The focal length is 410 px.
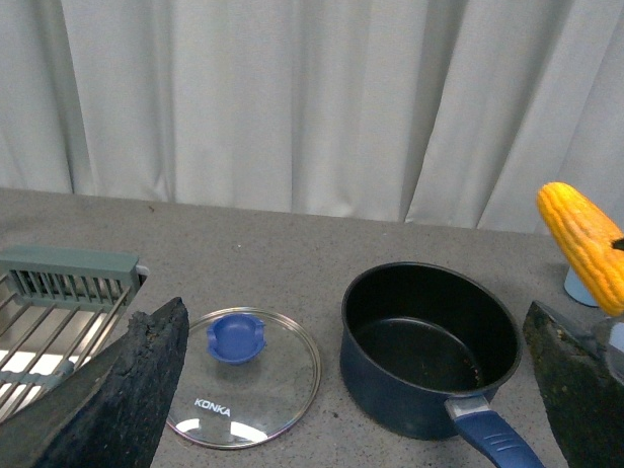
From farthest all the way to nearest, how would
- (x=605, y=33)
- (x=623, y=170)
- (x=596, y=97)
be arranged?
1. (x=623, y=170)
2. (x=596, y=97)
3. (x=605, y=33)

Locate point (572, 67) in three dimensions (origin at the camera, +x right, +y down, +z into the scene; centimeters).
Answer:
(34.9, -22.3, 53.6)

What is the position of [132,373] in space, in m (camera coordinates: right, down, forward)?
(-0.033, 0.025, 0.073)

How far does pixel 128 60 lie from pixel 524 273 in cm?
66.8

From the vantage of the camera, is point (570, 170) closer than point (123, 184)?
Yes

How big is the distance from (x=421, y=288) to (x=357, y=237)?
205 mm

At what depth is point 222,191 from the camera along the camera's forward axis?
2.297ft

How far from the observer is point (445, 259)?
623 mm

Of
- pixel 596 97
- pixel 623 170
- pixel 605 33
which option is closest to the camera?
pixel 605 33

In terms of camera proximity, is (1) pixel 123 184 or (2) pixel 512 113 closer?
(2) pixel 512 113

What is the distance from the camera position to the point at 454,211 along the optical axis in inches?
27.28

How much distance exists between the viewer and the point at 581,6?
0.50 metres

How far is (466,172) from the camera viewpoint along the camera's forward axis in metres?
0.65

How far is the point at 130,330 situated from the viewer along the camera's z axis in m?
0.08

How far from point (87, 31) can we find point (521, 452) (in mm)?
691

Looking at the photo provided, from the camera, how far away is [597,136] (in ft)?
1.98

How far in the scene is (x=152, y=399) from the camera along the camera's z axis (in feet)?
0.27

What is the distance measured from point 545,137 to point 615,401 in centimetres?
61.9

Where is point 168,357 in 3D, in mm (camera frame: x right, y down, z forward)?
(-31, 27, 87)

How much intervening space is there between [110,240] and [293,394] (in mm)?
390

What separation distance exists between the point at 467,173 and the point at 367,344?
355 mm

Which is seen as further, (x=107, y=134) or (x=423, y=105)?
(x=107, y=134)

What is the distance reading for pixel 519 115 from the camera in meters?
0.60
